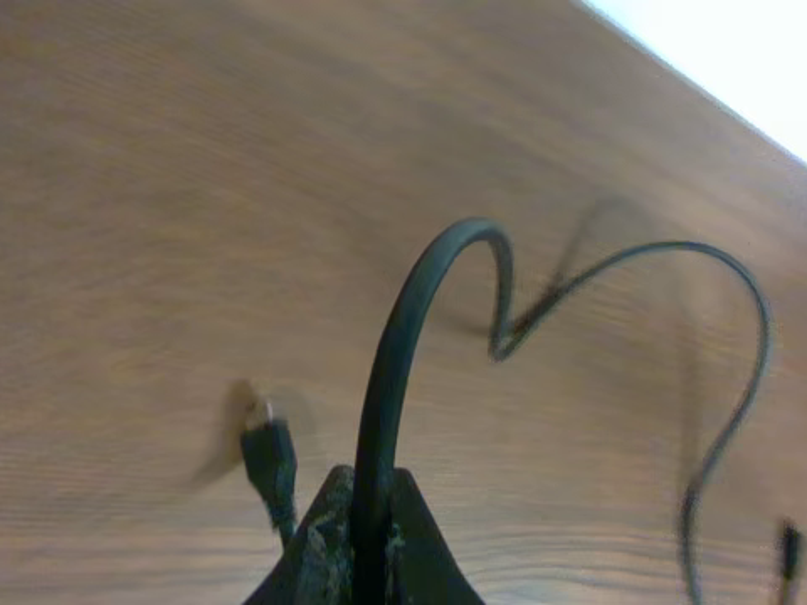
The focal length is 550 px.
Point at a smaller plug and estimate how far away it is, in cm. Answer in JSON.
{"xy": [269, 456], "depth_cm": 23.7}
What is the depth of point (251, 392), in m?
0.24
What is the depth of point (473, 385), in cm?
30.6
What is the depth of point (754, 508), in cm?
42.5
